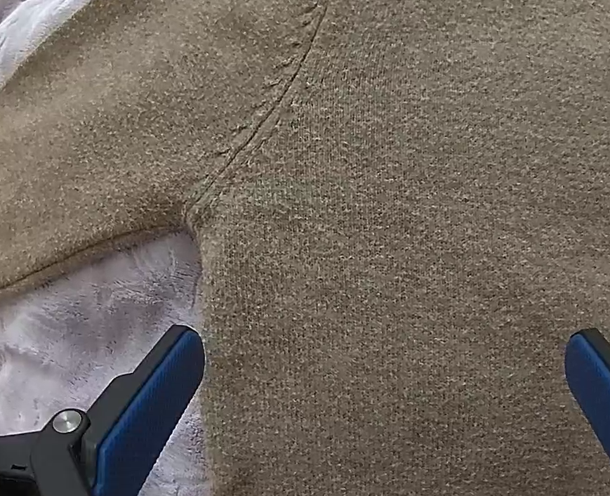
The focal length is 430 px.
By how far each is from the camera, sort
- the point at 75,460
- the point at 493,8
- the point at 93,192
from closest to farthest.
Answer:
the point at 75,460, the point at 493,8, the point at 93,192

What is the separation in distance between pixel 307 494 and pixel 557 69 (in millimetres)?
172

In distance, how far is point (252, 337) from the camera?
14.2cm

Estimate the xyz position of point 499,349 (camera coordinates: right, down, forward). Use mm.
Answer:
(60, 33, 124)

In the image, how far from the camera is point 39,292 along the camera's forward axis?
18.4 centimetres

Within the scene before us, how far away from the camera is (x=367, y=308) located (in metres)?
0.14

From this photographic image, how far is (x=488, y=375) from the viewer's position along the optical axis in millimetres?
124

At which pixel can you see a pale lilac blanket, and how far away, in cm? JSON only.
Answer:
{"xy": [48, 343], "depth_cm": 18.2}

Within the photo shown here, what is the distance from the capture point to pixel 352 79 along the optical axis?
0.14 m

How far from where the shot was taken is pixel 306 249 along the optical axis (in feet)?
0.47

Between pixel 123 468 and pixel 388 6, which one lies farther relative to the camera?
pixel 388 6

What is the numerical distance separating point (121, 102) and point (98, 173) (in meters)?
0.03

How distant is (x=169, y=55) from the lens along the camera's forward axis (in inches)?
6.45

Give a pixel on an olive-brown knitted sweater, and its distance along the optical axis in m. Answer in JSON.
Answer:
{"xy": [483, 117], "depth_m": 0.128}

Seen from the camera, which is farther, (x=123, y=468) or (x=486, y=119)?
(x=486, y=119)

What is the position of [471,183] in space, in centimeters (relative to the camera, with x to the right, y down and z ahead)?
(5.3, -2.0, 12.9)

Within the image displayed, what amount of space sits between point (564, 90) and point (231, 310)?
0.443 ft

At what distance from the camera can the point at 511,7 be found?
125 mm

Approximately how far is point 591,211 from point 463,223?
4.4cm
